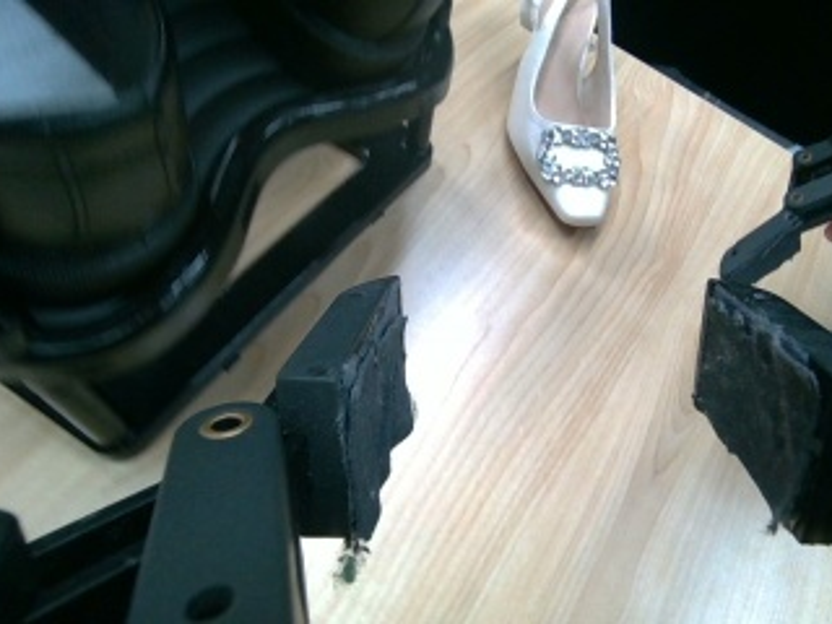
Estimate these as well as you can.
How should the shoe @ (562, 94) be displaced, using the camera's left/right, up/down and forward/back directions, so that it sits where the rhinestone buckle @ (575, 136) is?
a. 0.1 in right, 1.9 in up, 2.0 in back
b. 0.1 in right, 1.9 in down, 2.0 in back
b. 0.1 in right, 1.9 in down, 2.0 in back
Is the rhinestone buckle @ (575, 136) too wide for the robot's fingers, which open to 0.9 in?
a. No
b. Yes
b. Yes
